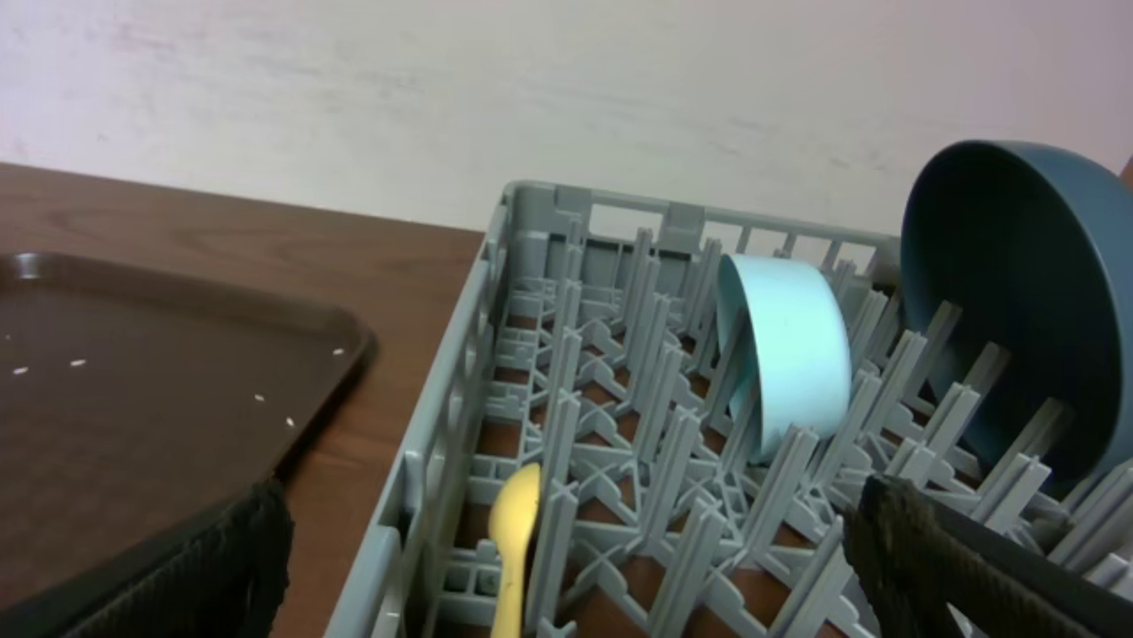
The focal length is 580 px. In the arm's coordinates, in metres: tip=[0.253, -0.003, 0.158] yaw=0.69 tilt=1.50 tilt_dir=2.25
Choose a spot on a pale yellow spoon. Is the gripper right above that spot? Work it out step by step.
Pale yellow spoon: at (517, 502)
Spot straight below the gripper: below the picture
Gap right in the picture ≈ -0.006 m
Gap up in the picture ≈ 0.129 m
Picture right, in the arm's axes = (cos(yaw), sin(yaw)) = (cos(0.69), sin(0.69)) = (0.771, 0.637)
Picture up, in the arm's axes = (-sin(yaw), cos(yaw)) = (-0.637, 0.771)
Move = gap right × picture right + gap up × picture up = -0.006 × (0.771, 0.637) + 0.129 × (-0.637, 0.771) = (-0.087, 0.096) m
Goal = tip + move = (0.253, -0.003) + (-0.087, 0.096) = (0.166, 0.093) m
Distance to move = √((-0.087)² + 0.096²) = 0.130 m
Lined up (within 0.02 m)? 0.130 ≥ 0.02, so no
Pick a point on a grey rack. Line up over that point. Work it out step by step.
Grey rack: at (624, 419)
Spot straight below the gripper: below the picture
Gap right in the picture ≈ 0.057 m
Gap up in the picture ≈ 0.226 m
Picture right, in the arm's axes = (cos(yaw), sin(yaw)) = (cos(0.69), sin(0.69)) = (0.771, 0.637)
Picture up, in the arm's axes = (-sin(yaw), cos(yaw)) = (-0.637, 0.771)
Move = gap right × picture right + gap up × picture up = 0.057 × (0.771, 0.637) + 0.226 × (-0.637, 0.771) = (-0.100, 0.211) m
Goal = tip + move = (0.253, -0.003) + (-0.100, 0.211) = (0.153, 0.208) m
Distance to move = √((-0.100)² + 0.211²) = 0.233 m
Lined up before moving (within 0.02 m)? 0.233 ≥ 0.02, so no
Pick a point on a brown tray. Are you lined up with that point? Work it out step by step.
Brown tray: at (174, 373)
Spot straight below the gripper: below the picture
Gap right in the picture ≈ -0.227 m
Gap up in the picture ≈ 0.228 m
Picture right, in the arm's axes = (cos(yaw), sin(yaw)) = (cos(0.69), sin(0.69)) = (0.771, 0.637)
Picture up, in the arm's axes = (-sin(yaw), cos(yaw)) = (-0.637, 0.771)
Move = gap right × picture right + gap up × picture up = -0.227 × (0.771, 0.637) + 0.228 × (-0.637, 0.771) = (-0.320, 0.031) m
Goal = tip + move = (0.253, -0.003) + (-0.320, 0.031) = (-0.067, 0.028) m
Distance to move = √((-0.320)² + 0.031²) = 0.321 m
Lined up (within 0.02 m)? 0.321 ≥ 0.02, so no
